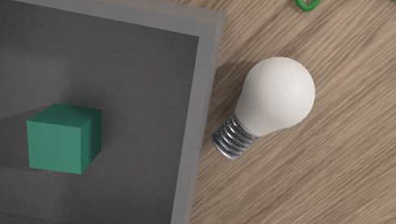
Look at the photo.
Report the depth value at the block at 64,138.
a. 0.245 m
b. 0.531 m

a

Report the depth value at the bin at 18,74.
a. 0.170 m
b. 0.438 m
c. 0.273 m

c

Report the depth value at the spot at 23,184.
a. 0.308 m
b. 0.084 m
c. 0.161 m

a

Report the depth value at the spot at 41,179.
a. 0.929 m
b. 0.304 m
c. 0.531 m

b

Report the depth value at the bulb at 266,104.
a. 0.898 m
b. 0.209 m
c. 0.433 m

b

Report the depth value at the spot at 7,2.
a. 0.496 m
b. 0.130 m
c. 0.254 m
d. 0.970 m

c

